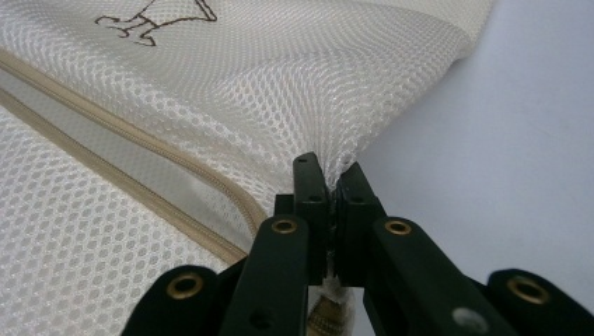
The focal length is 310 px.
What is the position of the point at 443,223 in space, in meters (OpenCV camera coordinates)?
(0.083, 0.031, 0.170)

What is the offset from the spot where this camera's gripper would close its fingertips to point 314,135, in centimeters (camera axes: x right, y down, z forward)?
(-0.2, -1.9, 0.5)

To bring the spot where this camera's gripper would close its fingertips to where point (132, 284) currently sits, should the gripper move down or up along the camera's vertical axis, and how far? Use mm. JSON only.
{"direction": "down", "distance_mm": 35}

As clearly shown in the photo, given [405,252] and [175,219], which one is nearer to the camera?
[405,252]

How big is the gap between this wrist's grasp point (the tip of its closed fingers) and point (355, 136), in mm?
22

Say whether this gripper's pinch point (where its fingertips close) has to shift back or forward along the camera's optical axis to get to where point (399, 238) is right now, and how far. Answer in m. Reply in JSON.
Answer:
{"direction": "back", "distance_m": 0.045}

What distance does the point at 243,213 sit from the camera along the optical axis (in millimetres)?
121

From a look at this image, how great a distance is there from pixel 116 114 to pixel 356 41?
14.9cm

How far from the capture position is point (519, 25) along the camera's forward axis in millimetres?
237

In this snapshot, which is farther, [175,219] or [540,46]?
[540,46]

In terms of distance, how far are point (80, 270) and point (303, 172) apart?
0.302 ft

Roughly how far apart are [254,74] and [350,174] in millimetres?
91

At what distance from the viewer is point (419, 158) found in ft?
0.62

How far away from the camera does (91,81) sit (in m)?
0.16

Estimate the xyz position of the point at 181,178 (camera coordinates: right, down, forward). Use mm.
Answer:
(-56, 5, 147)

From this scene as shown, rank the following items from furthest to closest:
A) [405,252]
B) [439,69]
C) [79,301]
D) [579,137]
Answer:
[579,137], [439,69], [79,301], [405,252]

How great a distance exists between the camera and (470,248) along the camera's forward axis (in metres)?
0.16

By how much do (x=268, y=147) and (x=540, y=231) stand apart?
0.16m

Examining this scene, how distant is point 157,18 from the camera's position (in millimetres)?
224

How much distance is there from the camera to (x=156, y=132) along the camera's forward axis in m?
0.15

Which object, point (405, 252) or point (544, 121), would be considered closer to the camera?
point (405, 252)

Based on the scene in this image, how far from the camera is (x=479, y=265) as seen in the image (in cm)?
16.0

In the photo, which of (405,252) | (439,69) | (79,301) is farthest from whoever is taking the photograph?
(439,69)

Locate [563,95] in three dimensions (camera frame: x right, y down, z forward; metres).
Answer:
(0.182, -0.049, 0.206)

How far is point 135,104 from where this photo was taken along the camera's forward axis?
149mm

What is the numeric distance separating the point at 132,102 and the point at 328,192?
117mm

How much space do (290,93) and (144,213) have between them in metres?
0.08
